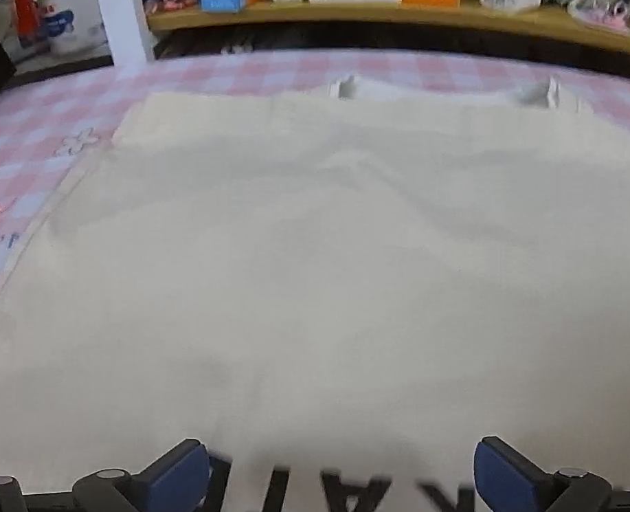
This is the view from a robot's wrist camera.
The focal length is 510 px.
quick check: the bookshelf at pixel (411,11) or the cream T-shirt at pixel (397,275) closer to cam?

cream T-shirt

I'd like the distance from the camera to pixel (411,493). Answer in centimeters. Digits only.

15.9

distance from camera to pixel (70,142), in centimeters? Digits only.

37.1

